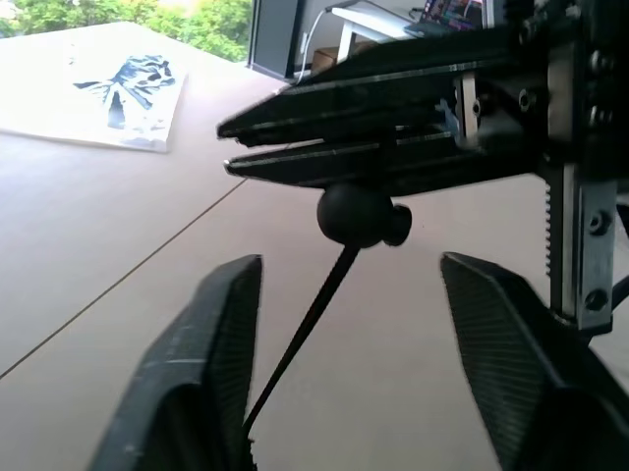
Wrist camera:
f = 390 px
Quick one: depth of the point at (345, 184)? Report lengths in metres.
0.115 m.
How far is the point at (564, 161) from me, looking through this camera? Report lengths in metres.
0.098 m.
Please tell me the depth of the point at (438, 101) as seen from the camera. Report lengths in metres.
0.105 m.
Is it the case that the point at (166, 195) is closer to the camera than the point at (577, 30)?
No.
How far off is the point at (120, 80) from whoever took this picture? Report lengths in metres.
0.457 m.
For this image, determine the depth of the point at (73, 332). Report lengths in metres.
0.216 m.
